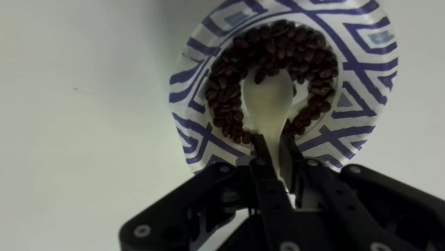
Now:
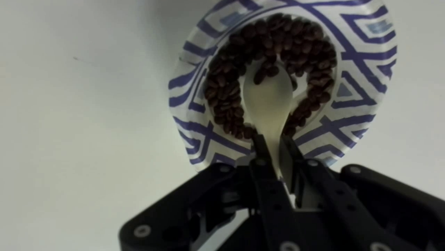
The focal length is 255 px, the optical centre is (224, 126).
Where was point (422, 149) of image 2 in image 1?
[413, 178]
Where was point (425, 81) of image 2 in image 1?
[412, 115]
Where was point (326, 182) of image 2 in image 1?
on the gripper
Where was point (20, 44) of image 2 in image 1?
[26, 75]
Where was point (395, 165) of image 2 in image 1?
hidden
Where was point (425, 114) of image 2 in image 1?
[413, 145]
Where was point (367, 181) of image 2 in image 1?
on the gripper
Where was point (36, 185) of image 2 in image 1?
[32, 202]
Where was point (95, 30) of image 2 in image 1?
[94, 64]
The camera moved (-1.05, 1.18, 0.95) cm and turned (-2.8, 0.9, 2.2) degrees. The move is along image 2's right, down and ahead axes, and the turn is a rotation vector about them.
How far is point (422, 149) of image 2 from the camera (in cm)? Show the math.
Match in image 1: (413, 178)
Lens distortion: small
Without the rotation = (413, 178) rotated by (2.8, -0.9, -2.2) degrees = (407, 158)
Shift in x = 407 - 422 = -15 px
Pixels from centre = 407 - 224 = 183 px
Depth = (focal length · move right - pixels from centre · move ahead) / shift = (255 · (-1.05) - 183 · 0.95) / (-15) = (-267.75 - 173.85) / (-15) = -441.6 / (-15) = 29.4 cm
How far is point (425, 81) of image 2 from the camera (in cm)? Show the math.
Match in image 1: (412, 115)
Lens distortion: small
Without the rotation = (412, 115) rotated by (2.8, -0.9, -2.2) degrees = (406, 96)
Shift in x = 406 - 425 = -19 px
Pixels from centre = 406 - 224 = 182 px
Depth = (focal length · move right - pixels from centre · move ahead) / shift = (255 · (-1.05) - 182 · 0.95) / (-19) = (-267.75 - 172.9) / (-19) = -440.65 / (-19) = 23.2 cm
